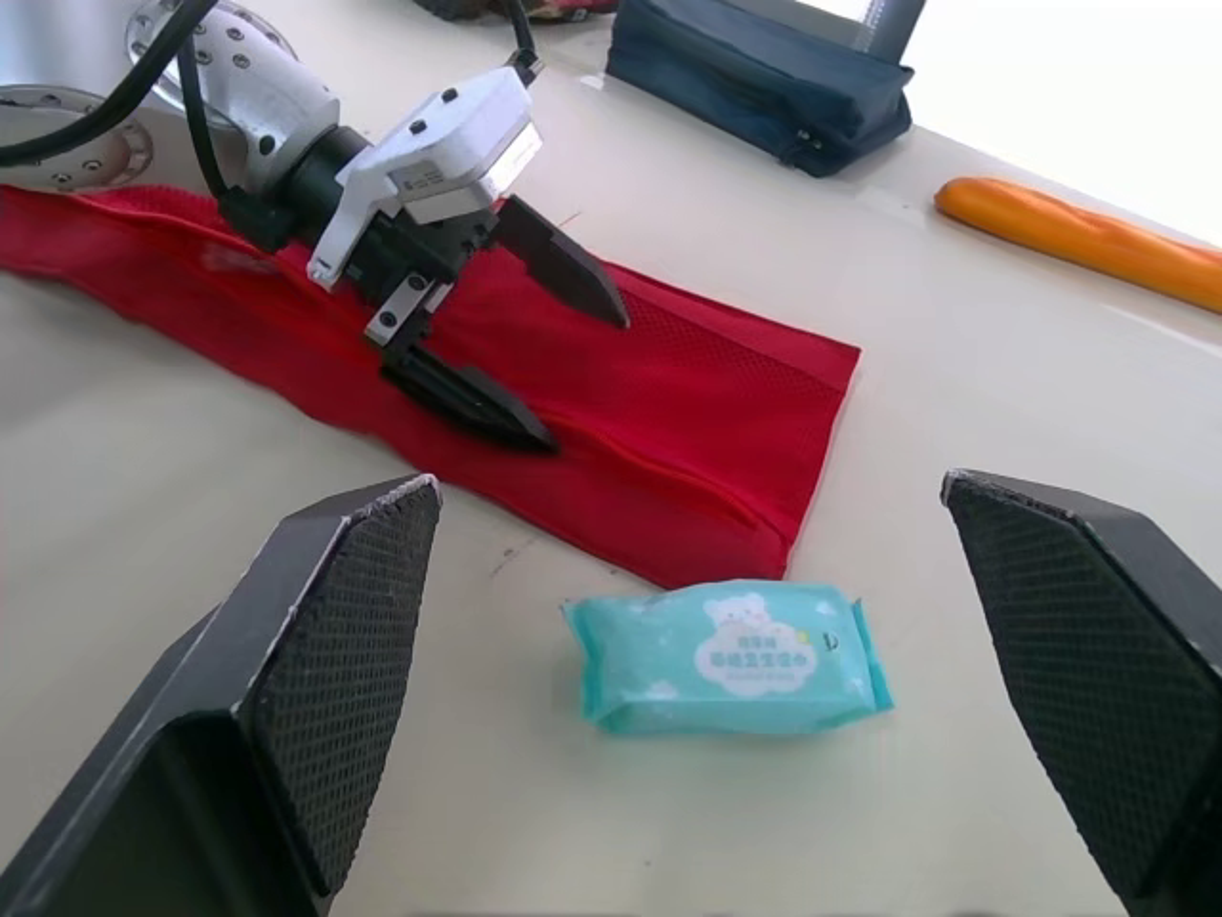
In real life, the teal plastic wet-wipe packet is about 9.5 centimeters long.
